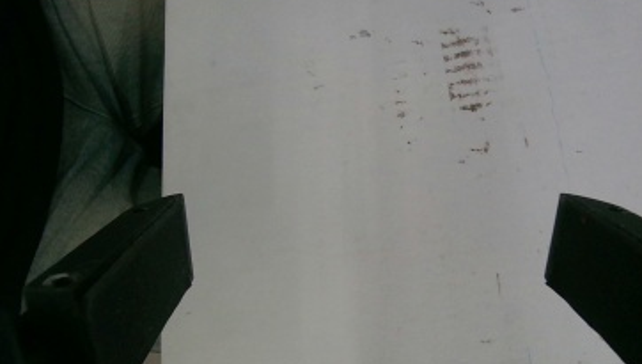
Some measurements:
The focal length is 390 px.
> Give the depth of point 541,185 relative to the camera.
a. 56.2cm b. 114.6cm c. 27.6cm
c
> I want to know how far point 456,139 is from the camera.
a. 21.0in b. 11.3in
b
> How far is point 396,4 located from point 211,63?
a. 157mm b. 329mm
a
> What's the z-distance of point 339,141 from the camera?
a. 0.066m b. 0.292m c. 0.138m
b
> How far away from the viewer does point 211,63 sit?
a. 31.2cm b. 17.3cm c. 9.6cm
a
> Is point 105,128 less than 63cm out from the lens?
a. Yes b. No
a
